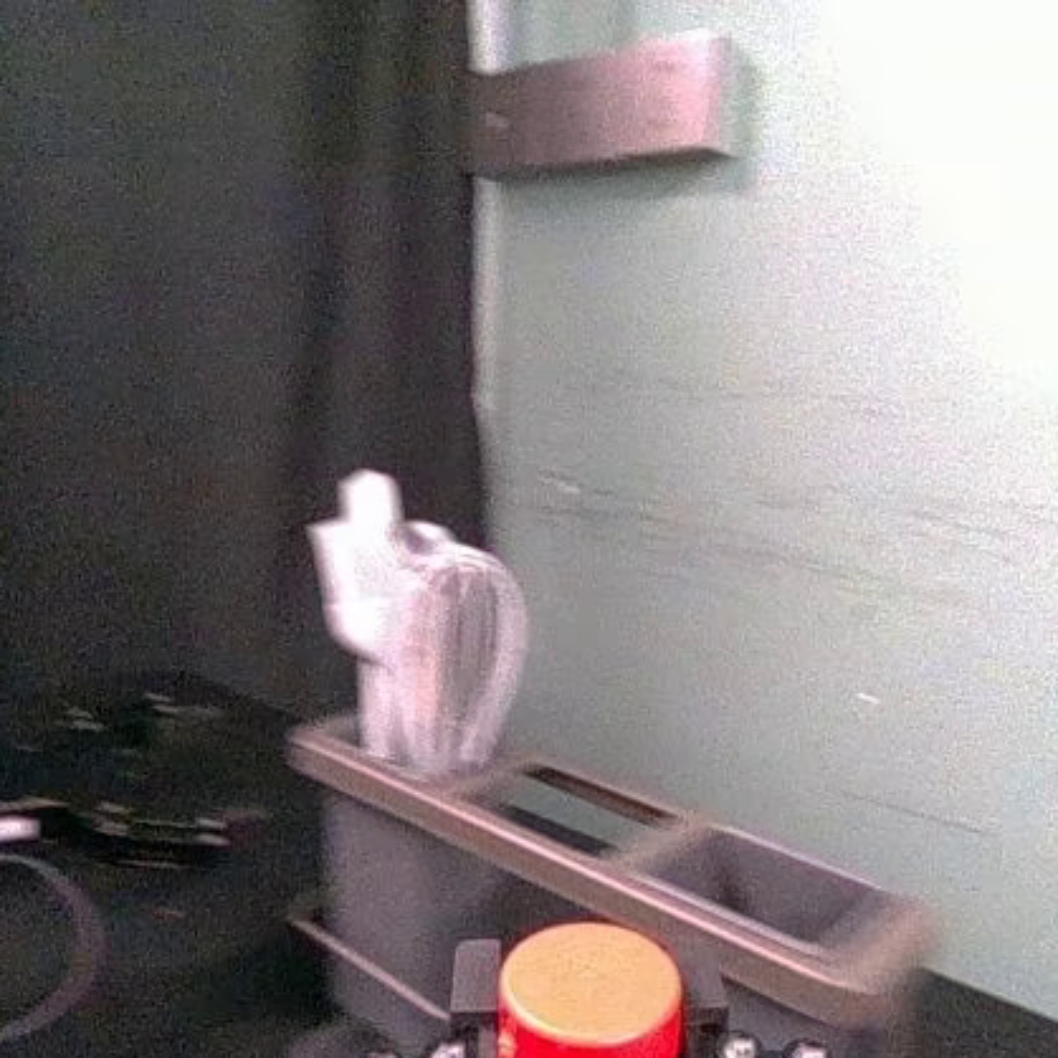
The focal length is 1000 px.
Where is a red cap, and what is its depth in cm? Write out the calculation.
Pixel: (585, 988)
Opposite edges: (499, 1039), (679, 1039)
Size in the image = 679 - 499 = 180 px
True size ≈ 2.4 cm
Depth = focal length × true size / size in the image = 1000 × 2.4 / 180 = 13.3 cm
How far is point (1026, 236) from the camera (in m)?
0.70
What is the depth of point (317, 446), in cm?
96.8
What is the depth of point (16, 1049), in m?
0.44
